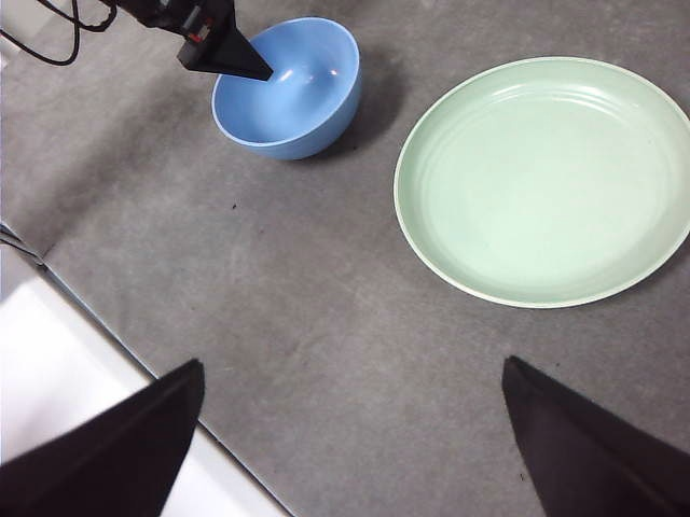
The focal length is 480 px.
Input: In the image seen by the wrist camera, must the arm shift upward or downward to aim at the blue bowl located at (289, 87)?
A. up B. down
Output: A
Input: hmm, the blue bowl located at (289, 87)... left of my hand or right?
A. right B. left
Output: B
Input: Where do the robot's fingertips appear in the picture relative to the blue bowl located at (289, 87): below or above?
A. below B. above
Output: A
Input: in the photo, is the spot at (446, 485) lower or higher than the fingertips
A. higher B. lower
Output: B
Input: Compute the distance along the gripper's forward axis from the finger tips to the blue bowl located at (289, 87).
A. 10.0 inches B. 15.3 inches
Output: B
